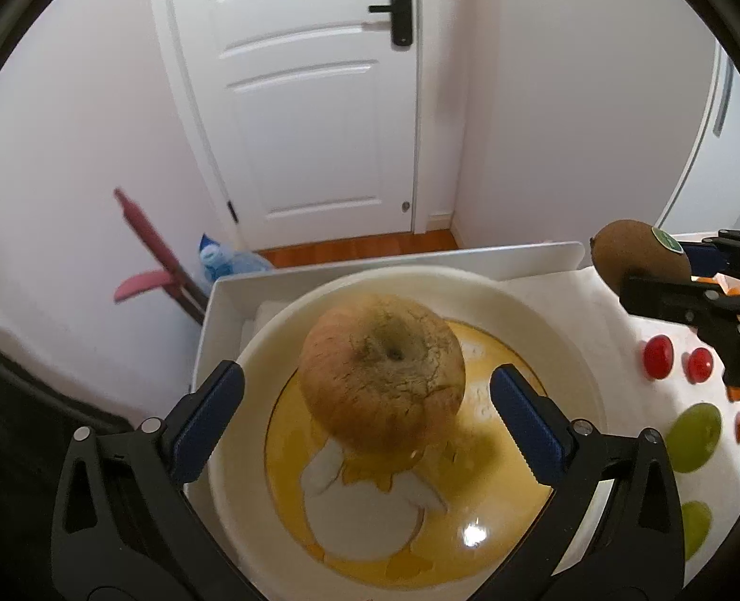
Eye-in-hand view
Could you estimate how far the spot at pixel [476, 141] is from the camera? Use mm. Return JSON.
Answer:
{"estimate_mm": 853}
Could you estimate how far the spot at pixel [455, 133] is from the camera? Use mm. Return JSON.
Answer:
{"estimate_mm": 916}
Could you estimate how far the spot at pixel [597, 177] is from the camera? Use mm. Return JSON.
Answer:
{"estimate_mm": 389}
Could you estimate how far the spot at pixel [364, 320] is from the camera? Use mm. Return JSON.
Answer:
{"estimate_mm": 110}
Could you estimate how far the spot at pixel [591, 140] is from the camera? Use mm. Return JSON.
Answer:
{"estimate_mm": 368}
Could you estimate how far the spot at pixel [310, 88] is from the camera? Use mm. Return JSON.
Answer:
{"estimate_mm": 728}
